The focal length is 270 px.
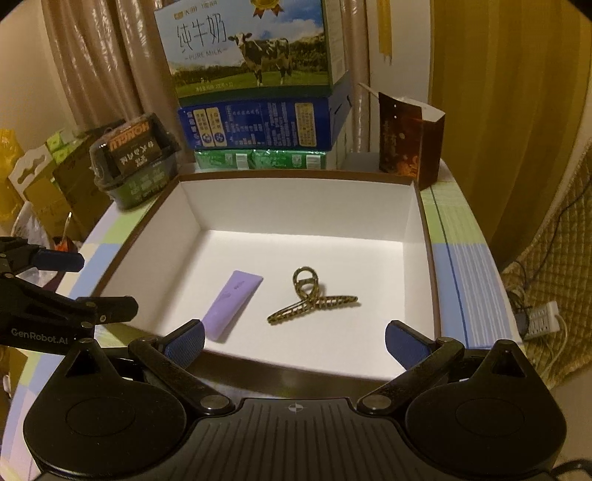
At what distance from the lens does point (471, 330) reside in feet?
0.952

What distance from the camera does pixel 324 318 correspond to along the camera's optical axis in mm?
335

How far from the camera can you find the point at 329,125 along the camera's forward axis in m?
0.382

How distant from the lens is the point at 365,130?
51.50 inches

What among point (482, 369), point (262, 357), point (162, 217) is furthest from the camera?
point (162, 217)

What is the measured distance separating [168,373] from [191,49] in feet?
1.516

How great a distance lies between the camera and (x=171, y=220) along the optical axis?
388 millimetres

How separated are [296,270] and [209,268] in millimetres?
135

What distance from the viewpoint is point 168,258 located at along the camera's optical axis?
38.9 cm

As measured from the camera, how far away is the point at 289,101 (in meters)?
0.368

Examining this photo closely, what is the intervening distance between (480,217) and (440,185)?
322mm

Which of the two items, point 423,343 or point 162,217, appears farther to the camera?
point 162,217

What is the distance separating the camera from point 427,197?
0.466 meters

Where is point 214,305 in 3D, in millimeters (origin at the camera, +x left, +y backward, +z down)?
(104, -342, 64)

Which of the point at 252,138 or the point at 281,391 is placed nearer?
the point at 281,391

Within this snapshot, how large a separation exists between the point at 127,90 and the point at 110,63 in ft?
0.720

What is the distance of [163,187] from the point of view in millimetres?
589

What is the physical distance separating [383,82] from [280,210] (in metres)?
0.826

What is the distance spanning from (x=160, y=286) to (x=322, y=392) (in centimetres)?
28.0

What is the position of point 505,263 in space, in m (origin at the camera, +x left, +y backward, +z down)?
(-0.733, -0.763, 0.027)

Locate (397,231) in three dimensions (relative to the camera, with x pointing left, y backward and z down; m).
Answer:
(-0.150, -0.383, -0.036)

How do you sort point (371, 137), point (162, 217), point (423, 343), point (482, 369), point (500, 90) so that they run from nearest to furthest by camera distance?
point (482, 369)
point (423, 343)
point (162, 217)
point (500, 90)
point (371, 137)
